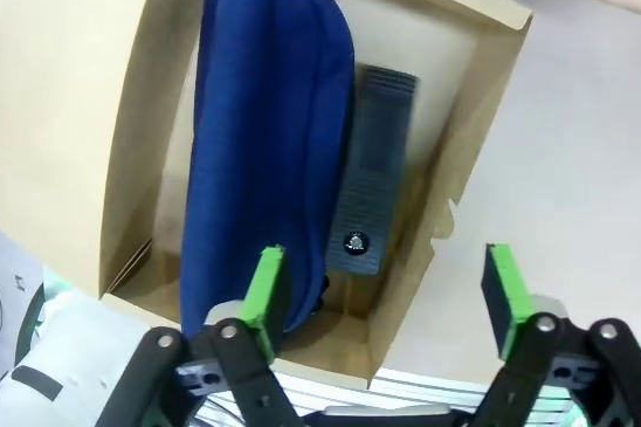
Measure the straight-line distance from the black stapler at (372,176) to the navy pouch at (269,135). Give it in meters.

0.067

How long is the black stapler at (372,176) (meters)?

0.129

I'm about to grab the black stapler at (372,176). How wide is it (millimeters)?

35

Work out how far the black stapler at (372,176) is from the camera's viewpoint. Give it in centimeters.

25.2

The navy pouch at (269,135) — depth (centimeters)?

22.3

